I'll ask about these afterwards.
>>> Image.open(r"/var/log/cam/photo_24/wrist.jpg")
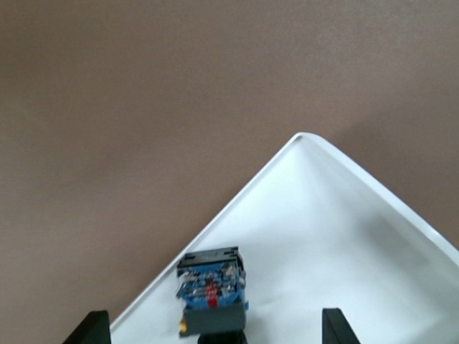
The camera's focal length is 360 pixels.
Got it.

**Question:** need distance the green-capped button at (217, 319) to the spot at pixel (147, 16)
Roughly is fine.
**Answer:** roughly 23 centimetres

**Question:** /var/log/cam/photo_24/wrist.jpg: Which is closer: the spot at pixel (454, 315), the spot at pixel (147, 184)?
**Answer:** The spot at pixel (454, 315) is nearer the lens.

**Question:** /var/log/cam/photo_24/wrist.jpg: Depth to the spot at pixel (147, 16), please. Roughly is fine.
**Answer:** Depth: 29 centimetres.

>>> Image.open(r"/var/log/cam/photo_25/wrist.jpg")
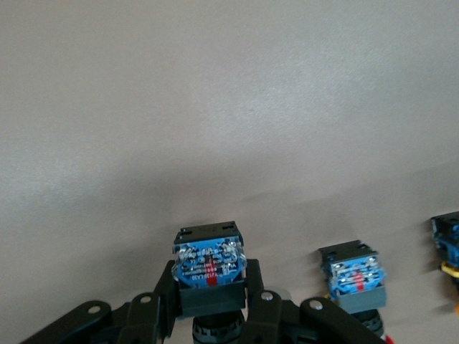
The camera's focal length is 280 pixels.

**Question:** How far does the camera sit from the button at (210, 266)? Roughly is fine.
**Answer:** It's roughly 13 centimetres from the lens.

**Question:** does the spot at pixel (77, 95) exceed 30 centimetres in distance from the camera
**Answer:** no

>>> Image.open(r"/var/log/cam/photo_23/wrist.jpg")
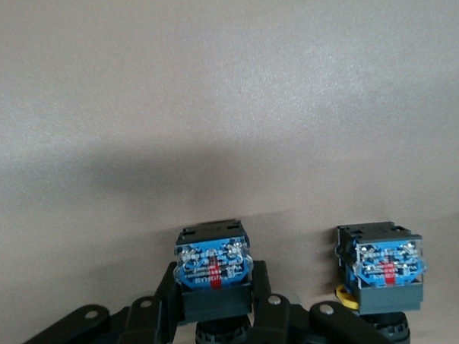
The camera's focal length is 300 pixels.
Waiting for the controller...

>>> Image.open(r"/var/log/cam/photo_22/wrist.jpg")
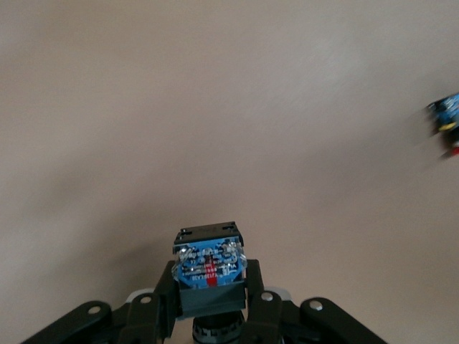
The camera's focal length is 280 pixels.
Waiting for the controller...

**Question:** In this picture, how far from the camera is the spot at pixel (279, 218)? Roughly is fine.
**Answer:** 39 centimetres.

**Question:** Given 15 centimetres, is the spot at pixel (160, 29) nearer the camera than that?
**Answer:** no

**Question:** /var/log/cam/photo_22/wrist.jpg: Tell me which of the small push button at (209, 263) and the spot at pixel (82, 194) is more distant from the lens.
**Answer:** The spot at pixel (82, 194) is further away.

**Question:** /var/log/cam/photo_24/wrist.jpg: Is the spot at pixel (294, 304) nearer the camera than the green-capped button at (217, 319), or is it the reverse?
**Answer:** Looks like the green-capped button at (217, 319).

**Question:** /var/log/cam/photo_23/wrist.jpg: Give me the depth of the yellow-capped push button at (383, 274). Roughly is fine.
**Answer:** It's 14 centimetres away.

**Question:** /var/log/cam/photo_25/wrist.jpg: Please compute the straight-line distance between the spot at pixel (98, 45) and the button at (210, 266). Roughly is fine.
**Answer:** Close to 17 centimetres.

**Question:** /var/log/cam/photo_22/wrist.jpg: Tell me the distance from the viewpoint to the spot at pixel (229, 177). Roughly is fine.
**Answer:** Somewhere near 38 centimetres.

